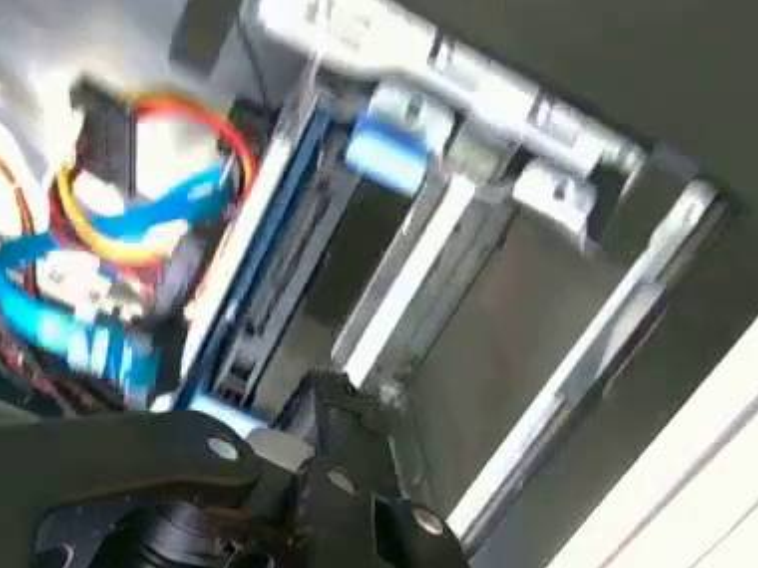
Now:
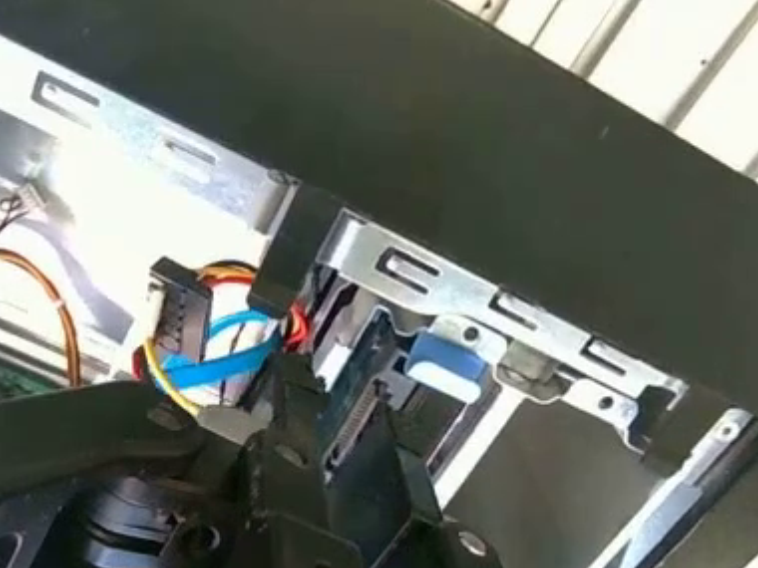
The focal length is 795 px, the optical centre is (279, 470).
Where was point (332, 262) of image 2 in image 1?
[257, 15]
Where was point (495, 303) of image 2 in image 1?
[434, 59]
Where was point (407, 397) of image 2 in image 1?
[351, 195]
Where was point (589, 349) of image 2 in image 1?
[537, 115]
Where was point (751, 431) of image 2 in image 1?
[712, 213]
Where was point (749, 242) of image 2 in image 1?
out of view
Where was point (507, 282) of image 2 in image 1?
[443, 19]
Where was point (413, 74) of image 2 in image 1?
out of view
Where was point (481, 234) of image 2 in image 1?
out of view
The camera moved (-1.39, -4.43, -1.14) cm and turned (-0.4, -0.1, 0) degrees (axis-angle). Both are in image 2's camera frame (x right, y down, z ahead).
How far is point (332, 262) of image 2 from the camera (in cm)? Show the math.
Match in image 1: (257, 15)
Lens distortion: small
Corrected for the turn = (257, 15) rotated by (0.4, 0.1, 0) degrees = (258, 8)
Shift in y = 8 − 262 = -254 px
Pixels from centre = 8 − 470 = -462 px
Depth = (focal length × move down − pixels from centre × move ahead) / shift = (795 × (-4.43) − (-462) × (-1.14)) / (-254) = (-3521.85 − 526.68) / (-254) = -4048.53 / (-254) = 15.9 cm
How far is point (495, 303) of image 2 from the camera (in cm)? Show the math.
Match in image 1: (434, 59)
Lens distortion: small
Corrected for the turn = (434, 59) rotated by (0.4, 0.1, 0) degrees = (436, 52)
Shift in y = 52 − 303 = -251 px
Pixels from centre = 52 − 470 = -418 px
Depth = (focal length × move down − pixels from centre × move ahead) / shift = (795 × (-4.43) − (-418) × (-1.14)) / (-251) = (-3521.85 − 476.52) / (-251) = -3998.37 / (-251) = 15.9 cm
